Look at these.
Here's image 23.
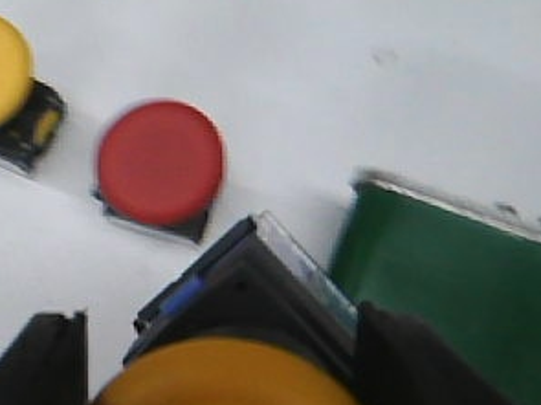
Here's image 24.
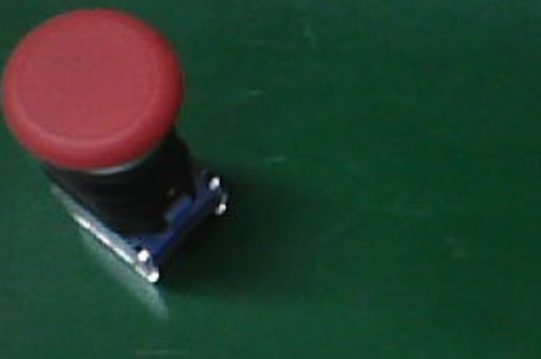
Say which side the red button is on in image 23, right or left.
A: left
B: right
A: left
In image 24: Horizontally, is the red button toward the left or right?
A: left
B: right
A: left
